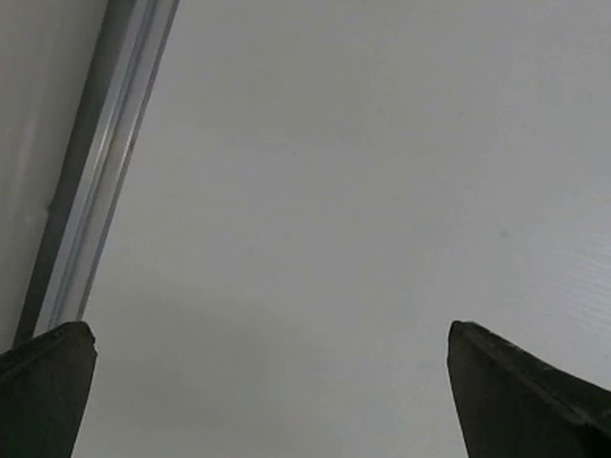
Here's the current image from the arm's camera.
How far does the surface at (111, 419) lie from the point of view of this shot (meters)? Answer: ~0.404 m
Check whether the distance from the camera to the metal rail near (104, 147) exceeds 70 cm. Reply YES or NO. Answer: NO
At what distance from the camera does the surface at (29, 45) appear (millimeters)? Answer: ~422 mm
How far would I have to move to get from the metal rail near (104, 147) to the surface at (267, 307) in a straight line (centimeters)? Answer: ~16.9 cm
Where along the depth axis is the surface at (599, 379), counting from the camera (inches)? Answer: ~13.6 in
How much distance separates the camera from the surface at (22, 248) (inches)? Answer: ~18.4 in
